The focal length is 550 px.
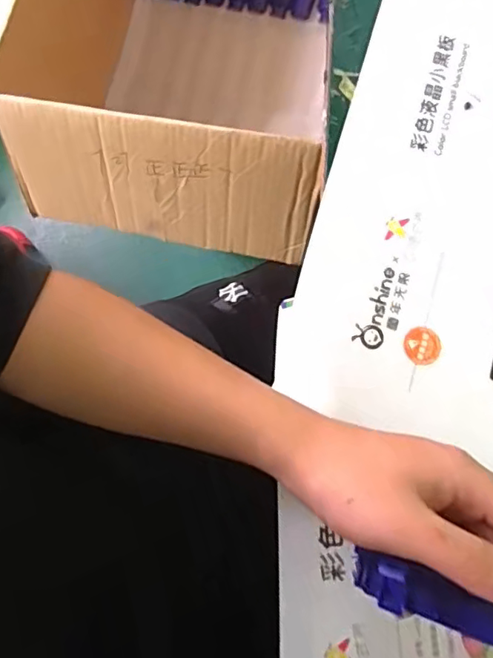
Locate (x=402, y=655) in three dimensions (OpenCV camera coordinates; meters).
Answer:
(0.084, 0.170, 0.340)

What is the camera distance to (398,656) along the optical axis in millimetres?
339

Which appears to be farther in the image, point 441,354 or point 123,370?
point 441,354

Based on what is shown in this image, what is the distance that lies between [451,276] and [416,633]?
0.199 m

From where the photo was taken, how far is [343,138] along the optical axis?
0.355 m

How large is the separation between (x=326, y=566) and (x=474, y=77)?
12.90 inches

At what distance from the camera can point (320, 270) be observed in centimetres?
35.3

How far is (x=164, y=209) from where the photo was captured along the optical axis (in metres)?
0.603

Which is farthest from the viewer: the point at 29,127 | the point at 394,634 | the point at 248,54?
the point at 248,54

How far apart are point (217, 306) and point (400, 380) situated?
232 millimetres

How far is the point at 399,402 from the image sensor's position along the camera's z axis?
34.6cm

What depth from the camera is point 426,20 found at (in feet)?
1.200

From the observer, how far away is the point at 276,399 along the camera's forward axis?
314mm

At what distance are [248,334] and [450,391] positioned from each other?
0.704 ft

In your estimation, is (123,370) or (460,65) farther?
(460,65)

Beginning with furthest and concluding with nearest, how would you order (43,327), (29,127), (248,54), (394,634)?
(248,54), (29,127), (394,634), (43,327)

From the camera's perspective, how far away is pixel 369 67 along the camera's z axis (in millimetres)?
363

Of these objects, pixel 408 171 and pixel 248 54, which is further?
pixel 248 54

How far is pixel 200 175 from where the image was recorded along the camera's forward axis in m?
0.550

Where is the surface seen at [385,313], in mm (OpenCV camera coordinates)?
(87, -12, 350)

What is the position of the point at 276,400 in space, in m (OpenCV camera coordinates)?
(0.016, 0.036, 0.313)

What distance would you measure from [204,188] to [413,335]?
30.1cm

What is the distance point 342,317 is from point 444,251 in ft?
0.261
